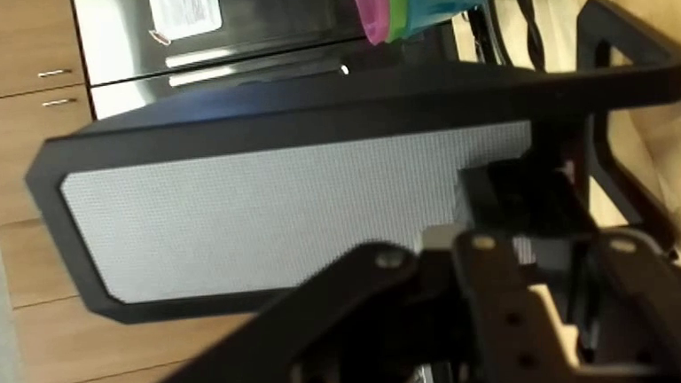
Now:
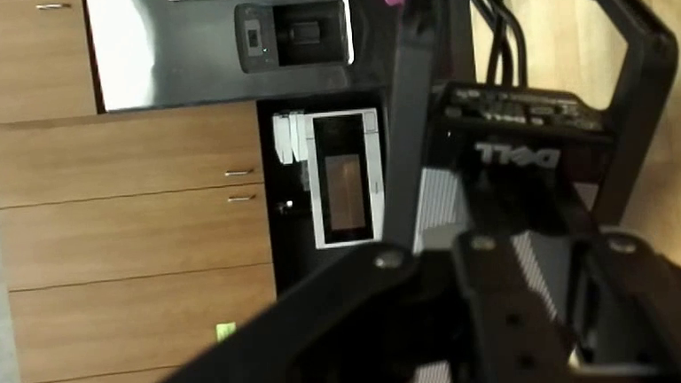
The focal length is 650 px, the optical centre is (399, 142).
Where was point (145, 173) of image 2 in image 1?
hidden
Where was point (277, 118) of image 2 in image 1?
hidden
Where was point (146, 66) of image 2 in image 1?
hidden
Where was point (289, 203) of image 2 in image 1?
hidden
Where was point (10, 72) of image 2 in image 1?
[20, 170]
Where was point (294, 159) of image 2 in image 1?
hidden
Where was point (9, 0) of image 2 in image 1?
[16, 100]
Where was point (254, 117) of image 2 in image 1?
hidden
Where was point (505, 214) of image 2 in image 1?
on the gripper
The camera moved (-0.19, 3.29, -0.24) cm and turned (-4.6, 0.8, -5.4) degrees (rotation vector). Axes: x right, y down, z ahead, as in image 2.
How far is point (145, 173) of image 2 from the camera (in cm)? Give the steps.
Match in image 1: hidden, so can't triangulate
Depth by eye ≈ 236.0 cm
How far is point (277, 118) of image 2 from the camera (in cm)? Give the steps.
Match in image 1: hidden, so can't triangulate
Depth by eye ≈ 246.9 cm
